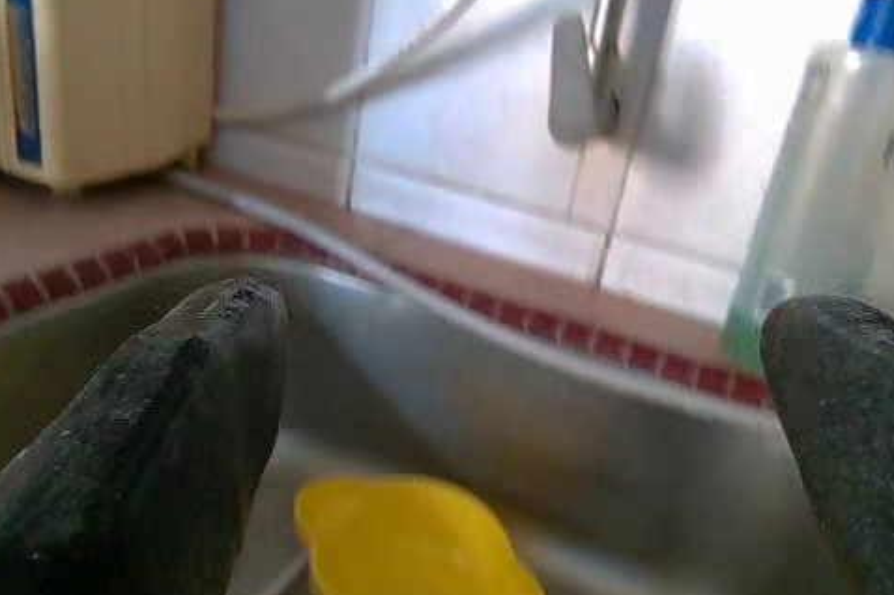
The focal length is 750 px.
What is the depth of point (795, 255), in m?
0.393
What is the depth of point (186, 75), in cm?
51.6
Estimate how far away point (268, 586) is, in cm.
41.6
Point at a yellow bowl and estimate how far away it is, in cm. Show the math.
Pixel: (410, 577)
Endpoints: (311, 593), (510, 544)
Span in the image = √((510 - 311)² + (593 - 544)²) = 205 px
Real span ≈ 11.1 cm
Depth = focal length · real span / span in the image = 750 · 11.1 / 205 = 40.6 cm
